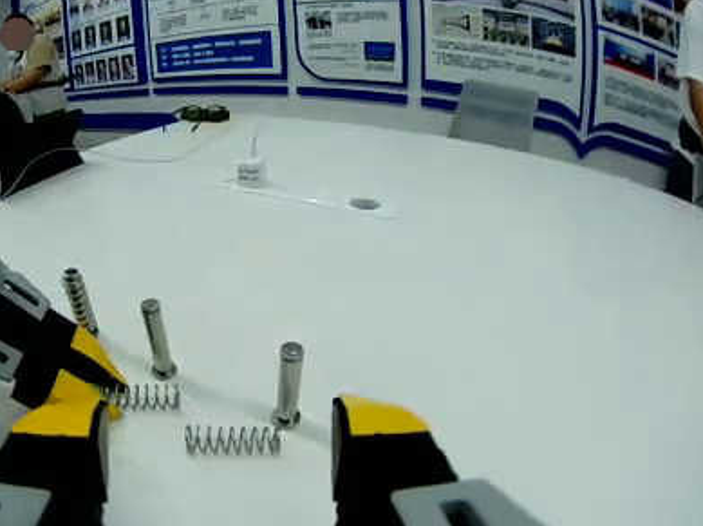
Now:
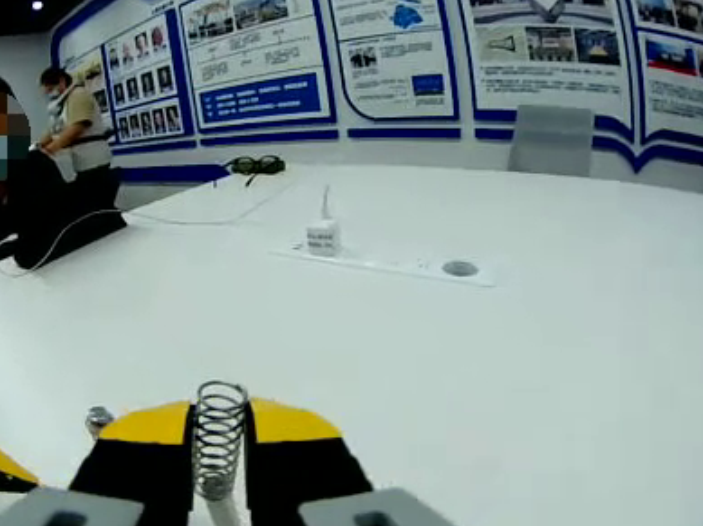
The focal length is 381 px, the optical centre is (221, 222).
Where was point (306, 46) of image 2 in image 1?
[264, 5]
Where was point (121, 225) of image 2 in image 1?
[79, 161]
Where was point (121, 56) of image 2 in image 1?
[82, 4]
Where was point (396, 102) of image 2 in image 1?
[346, 64]
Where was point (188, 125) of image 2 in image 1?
[143, 74]
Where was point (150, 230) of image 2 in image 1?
[104, 166]
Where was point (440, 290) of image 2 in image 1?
[342, 218]
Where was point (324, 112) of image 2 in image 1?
[275, 69]
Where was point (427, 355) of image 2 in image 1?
[320, 259]
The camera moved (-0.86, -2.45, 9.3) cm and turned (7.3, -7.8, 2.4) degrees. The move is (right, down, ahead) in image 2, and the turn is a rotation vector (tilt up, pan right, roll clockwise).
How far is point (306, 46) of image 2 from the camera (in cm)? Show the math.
Same point in image 1: (264, 5)
Lens distortion: too large to triangulate
Estimated depth ~ 214.4 cm
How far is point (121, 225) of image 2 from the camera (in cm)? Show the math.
Same point in image 1: (79, 161)
Lens distortion: too large to triangulate
Estimated depth ~ 73.9 cm
